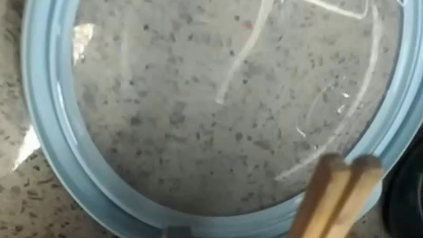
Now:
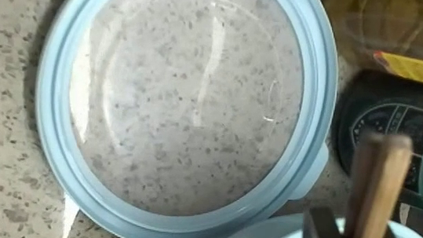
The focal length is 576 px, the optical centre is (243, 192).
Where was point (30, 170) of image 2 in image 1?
out of view
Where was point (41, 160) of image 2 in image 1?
[12, 61]
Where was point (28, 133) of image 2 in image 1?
[7, 13]
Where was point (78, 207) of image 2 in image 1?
[40, 147]
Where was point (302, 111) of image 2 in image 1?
[369, 130]
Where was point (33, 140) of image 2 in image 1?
[11, 26]
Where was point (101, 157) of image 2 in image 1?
[98, 90]
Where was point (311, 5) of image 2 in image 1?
out of view
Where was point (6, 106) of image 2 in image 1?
out of view
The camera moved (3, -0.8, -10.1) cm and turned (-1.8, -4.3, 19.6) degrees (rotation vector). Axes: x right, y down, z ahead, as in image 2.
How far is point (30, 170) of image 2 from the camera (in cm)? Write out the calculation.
In image 1: out of view, so can't triangulate
Depth ≈ 31.5 cm
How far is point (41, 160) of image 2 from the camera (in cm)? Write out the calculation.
In image 1: (12, 61)
Lens distortion: small
Without the rotation = (12, 61) rotated by (1.8, 4.3, -19.6) degrees = (26, 122)
Disparity in y = 122 - 160 = -38 px
Pixels from centre = 122 - 192 = -70 px
Depth = (focal length · move down - pixels from centre · move ahead) / disparity = (576 · (-0.8) - (-70) · (-10.1)) / (-38) = (-460.8 - 707) / (-38) = -1167.8 / (-38) = 30.7 cm
